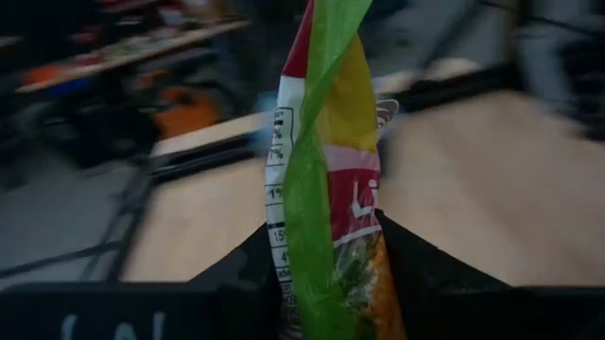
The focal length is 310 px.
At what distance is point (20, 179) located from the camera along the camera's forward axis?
288.3 centimetres

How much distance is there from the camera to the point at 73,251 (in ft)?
6.22

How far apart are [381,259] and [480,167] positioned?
442 mm

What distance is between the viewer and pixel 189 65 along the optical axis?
2696mm

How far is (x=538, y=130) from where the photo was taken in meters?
0.48

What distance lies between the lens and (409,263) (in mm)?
69

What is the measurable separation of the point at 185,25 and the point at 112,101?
3.109 feet

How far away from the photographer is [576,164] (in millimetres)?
413

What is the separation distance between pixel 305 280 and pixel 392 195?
398 millimetres

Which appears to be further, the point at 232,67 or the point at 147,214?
the point at 232,67

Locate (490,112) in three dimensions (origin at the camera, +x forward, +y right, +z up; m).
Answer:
(0.545, 0.333, 0.108)

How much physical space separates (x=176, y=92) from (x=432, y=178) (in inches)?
85.24

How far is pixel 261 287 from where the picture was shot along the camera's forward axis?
0.191 feet

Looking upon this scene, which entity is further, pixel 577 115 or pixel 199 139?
pixel 199 139

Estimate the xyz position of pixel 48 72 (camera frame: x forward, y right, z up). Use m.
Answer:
(2.701, -2.284, 0.898)

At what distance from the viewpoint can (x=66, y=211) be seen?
89.66 inches

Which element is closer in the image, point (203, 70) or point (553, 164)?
point (553, 164)

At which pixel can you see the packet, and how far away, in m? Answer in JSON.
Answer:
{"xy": [325, 189], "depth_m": 0.073}
